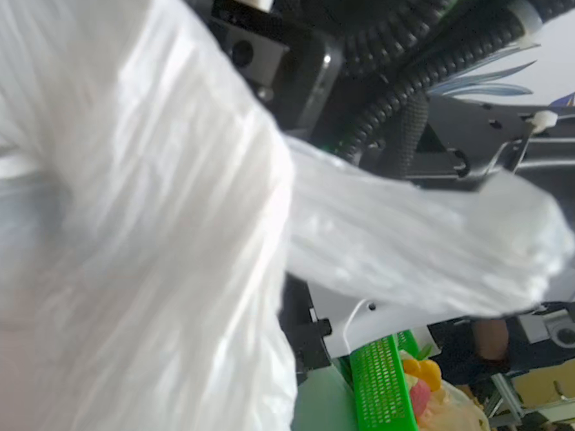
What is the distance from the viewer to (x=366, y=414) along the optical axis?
2.572ft

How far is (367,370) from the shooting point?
843mm

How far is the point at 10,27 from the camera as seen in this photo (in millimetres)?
65

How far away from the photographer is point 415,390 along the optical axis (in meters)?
0.839

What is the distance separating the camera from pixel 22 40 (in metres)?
0.066

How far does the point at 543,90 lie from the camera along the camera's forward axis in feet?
2.120
